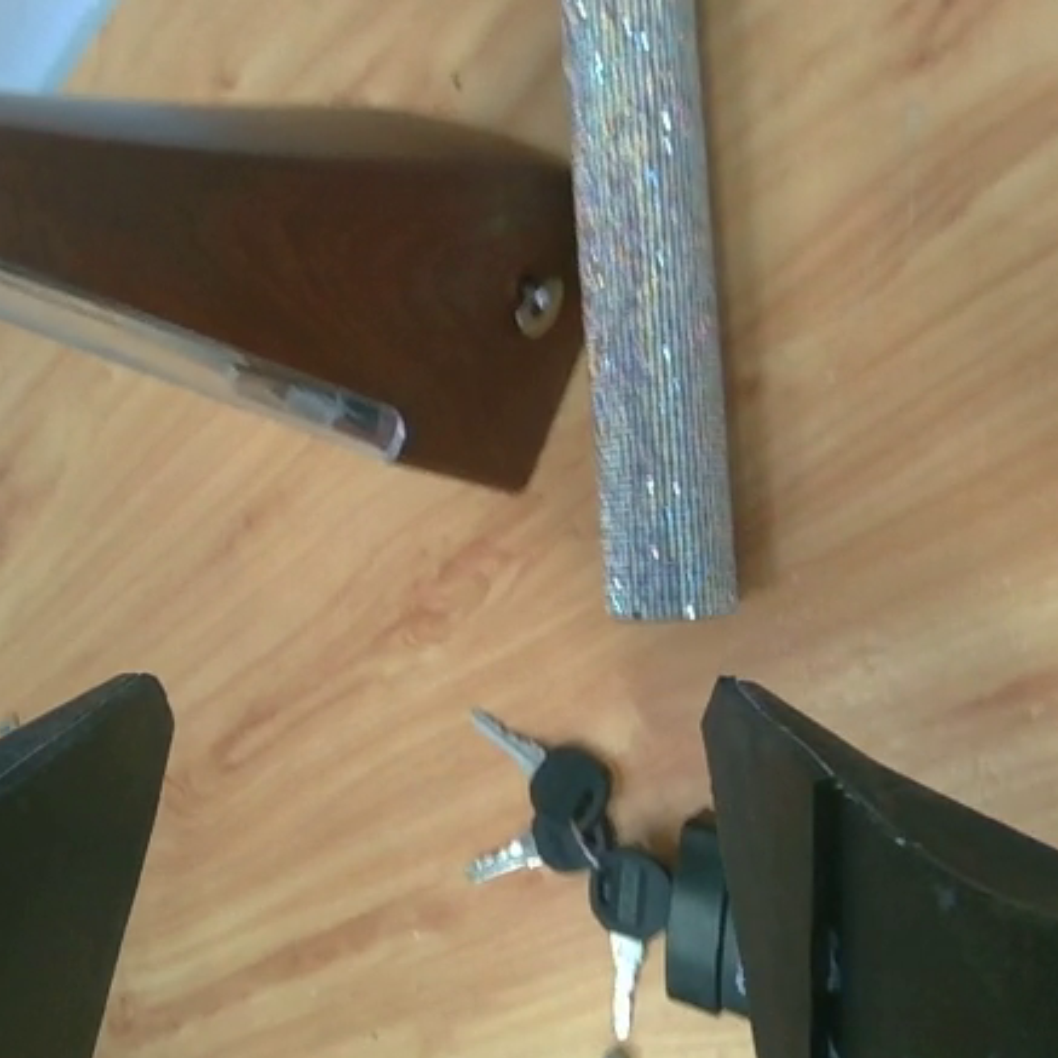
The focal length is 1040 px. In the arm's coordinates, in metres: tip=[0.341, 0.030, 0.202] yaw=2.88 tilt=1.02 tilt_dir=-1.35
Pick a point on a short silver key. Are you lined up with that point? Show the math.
Short silver key: pixel (628, 950)
Spot straight below the gripper: (848, 624)
Error right in the picture ≈ -0.071 m
Error up in the picture ≈ -0.110 m
Picture right, in the arm's axes = (cos(yaw), sin(yaw)) = (cos(2.88), sin(2.88)) = (-0.966, 0.259)
Picture up, in the arm's axes = (-sin(yaw), cos(yaw)) = (-0.259, -0.966)
Move = error right × picture right + error up × picture up = -0.071 × (-0.966, 0.259) + (-0.110) × (-0.259, -0.966) = (0.097, 0.088) m
Target = tip + move = (0.341, 0.030) + (0.097, 0.088) = (0.438, 0.118) m
Length of the move = √(0.097² + 0.088²) = 0.131 m
Lined up (within 0.02 m)? 0.131 ≥ 0.02, so no
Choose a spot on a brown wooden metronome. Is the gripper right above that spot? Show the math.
Brown wooden metronome: pixel (299, 255)
Spot straight below the gripper: (848, 624)
Error right in the picture ≈ -0.096 m
Error up in the picture ≈ 0.095 m
Picture right, in the arm's axes = (cos(yaw), sin(yaw)) = (cos(2.88), sin(2.88)) = (-0.966, 0.259)
Picture up, in the arm's axes = (-sin(yaw), cos(yaw)) = (-0.259, -0.966)
Move = error right × picture right + error up × picture up = -0.096 × (-0.966, 0.259) + 0.095 × (-0.259, -0.966) = (0.068, -0.117) m
Target = tip + move = (0.341, 0.030) + (0.068, -0.117) = (0.409, -0.087) m
Length of the move = √(0.068² + (-0.117)²) = 0.135 m
Lined up (within 0.02 m)? 0.135 ≥ 0.02, so no
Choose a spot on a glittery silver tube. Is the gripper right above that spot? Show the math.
Glittery silver tube: pixel (635, 71)
Spot straight below the gripper: (848, 624)
Error right in the picture ≈ -0.043 m
Error up in the picture ≈ 0.153 m
Picture right, in the arm's axes = (cos(yaw), sin(yaw)) = (cos(2.88), sin(2.88)) = (-0.966, 0.259)
Picture up, in the arm's axes = (-sin(yaw), cos(yaw)) = (-0.259, -0.966)
Move = error right × picture right + error up × picture up = -0.043 × (-0.966, 0.259) + 0.153 × (-0.259, -0.966) = (0.002, -0.159) m
Target = tip + move = (0.341, 0.030) + (0.002, -0.159) = (0.343, -0.129) m
Length of the move = √(0.002² + (-0.159)²) = 0.159 m
Lined up (within 0.02 m)? 0.159 ≥ 0.02, so no
